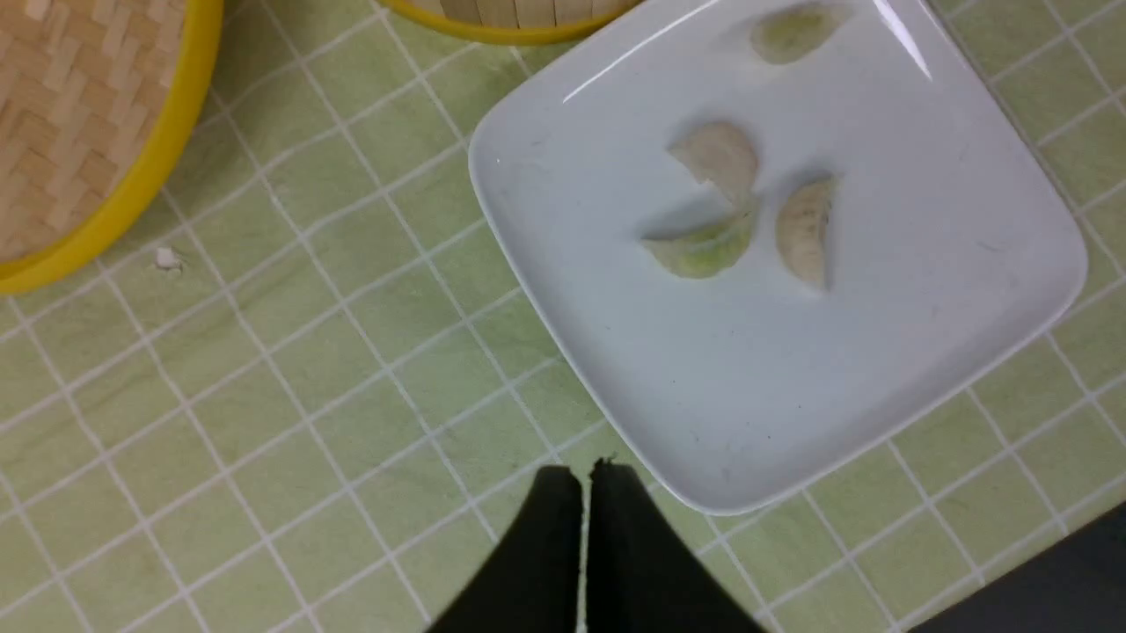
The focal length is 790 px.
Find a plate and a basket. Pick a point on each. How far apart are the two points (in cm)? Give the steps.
Plate: at (752, 376), depth ≈ 39.0 cm
Basket: at (107, 60), depth ≈ 36.9 cm
Offset in the image plane ≈ 33.8 cm
Depth offset = 39.0 - 36.9 = 2.1 cm
Total distance = sqrt(offset in the image plane^2 + depth offset^2) = sqrt(33.8^2 + 2.1^2) = 33.9 cm
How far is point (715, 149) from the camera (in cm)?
39.5
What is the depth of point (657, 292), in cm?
39.3
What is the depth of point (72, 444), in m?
0.398
